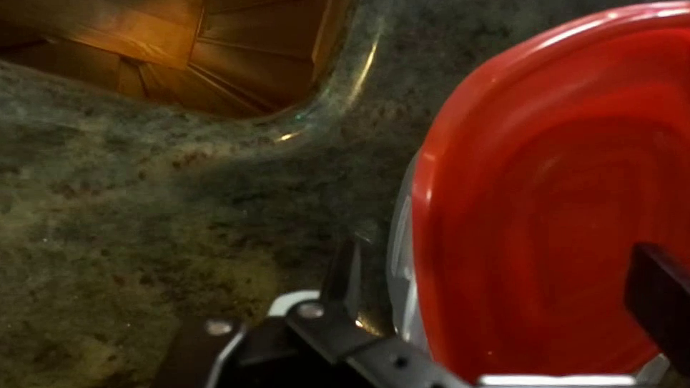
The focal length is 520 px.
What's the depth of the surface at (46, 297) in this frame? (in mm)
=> 221 millimetres
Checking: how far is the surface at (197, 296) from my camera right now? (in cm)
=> 24.4 centimetres
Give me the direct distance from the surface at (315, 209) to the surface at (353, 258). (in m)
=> 0.109 metres
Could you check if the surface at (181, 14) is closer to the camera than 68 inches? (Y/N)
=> Y
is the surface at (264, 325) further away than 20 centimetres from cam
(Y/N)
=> N
